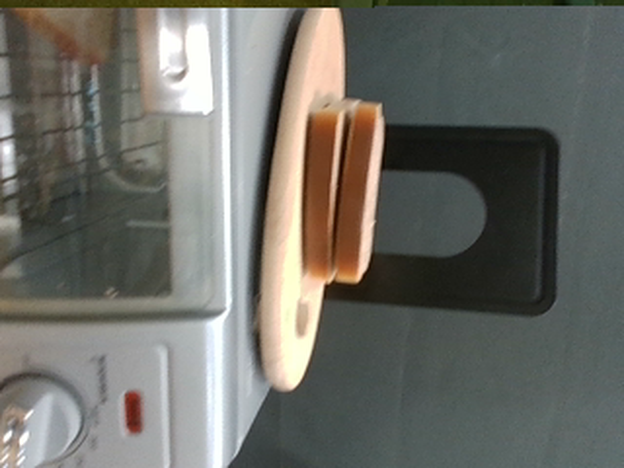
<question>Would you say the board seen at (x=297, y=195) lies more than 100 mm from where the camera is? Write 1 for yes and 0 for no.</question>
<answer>1</answer>
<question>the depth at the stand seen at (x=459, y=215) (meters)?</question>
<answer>0.562 m.</answer>
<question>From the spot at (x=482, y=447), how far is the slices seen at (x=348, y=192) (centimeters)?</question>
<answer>41.3 cm.</answer>
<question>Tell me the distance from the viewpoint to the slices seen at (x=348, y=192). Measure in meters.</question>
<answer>0.274 m.</answer>
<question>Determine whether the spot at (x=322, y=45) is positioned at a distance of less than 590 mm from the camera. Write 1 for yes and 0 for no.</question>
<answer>1</answer>
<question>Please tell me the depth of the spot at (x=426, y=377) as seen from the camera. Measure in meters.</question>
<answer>0.580 m.</answer>
